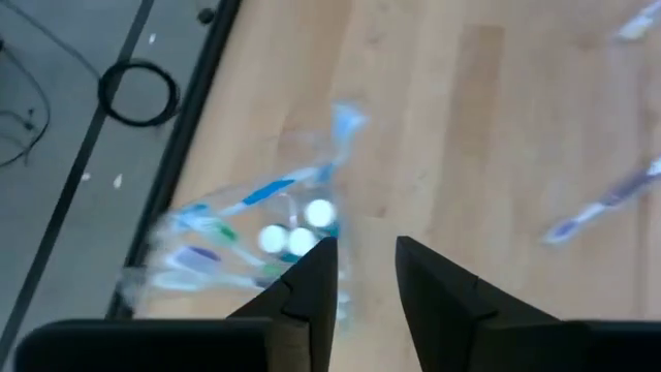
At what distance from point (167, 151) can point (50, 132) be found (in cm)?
162.2

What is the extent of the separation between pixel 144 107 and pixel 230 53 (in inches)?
49.14

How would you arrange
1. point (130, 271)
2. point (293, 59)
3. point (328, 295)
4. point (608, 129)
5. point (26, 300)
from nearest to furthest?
1. point (328, 295)
2. point (608, 129)
3. point (130, 271)
4. point (293, 59)
5. point (26, 300)

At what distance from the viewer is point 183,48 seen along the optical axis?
1.52m

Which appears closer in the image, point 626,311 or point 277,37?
point 626,311

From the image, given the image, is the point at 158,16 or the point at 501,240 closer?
the point at 501,240

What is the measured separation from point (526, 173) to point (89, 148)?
1.74m

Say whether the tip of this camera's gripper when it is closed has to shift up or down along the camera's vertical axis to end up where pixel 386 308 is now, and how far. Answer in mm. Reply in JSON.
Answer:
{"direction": "down", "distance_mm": 97}

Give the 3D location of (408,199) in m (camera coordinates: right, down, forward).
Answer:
(0.079, 0.011, 0.350)

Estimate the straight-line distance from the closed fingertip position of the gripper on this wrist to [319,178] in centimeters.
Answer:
26.6

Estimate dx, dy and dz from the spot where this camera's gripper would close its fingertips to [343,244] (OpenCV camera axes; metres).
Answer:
(0.000, 0.038, 0.239)

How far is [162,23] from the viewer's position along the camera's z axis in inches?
62.26

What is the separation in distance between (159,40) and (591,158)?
1.76 meters

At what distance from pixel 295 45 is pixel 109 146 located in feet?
4.62

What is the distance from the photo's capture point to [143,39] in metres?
1.57

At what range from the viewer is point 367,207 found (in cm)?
35.5

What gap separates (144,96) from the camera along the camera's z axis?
1472mm

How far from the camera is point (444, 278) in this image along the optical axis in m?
0.07

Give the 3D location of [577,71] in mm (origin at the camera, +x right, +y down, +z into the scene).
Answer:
(262, -126, 355)

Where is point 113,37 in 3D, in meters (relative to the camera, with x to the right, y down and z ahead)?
(-1.074, -0.739, 1.615)

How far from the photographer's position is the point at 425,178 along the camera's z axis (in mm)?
353

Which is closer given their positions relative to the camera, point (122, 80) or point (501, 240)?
point (501, 240)

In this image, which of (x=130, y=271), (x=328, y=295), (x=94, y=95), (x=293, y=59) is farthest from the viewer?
(x=94, y=95)

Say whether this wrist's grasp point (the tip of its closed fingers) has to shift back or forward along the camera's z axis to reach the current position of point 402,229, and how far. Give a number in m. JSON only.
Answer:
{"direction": "forward", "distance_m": 0.234}

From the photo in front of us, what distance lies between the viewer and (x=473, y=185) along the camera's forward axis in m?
0.34

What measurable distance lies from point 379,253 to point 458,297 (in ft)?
0.92

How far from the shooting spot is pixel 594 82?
34.9cm
